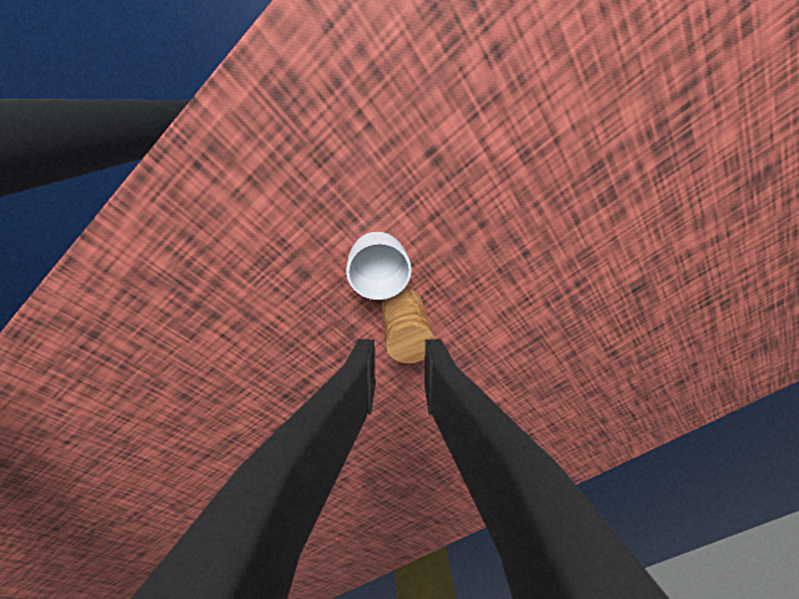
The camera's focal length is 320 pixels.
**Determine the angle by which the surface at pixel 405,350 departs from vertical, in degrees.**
90°

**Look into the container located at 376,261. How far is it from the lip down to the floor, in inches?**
1 inch

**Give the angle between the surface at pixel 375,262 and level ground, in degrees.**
0°

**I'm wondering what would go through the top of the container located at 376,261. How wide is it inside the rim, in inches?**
2 inches

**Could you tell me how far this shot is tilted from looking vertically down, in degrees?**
33°

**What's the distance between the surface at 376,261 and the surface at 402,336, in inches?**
3 inches

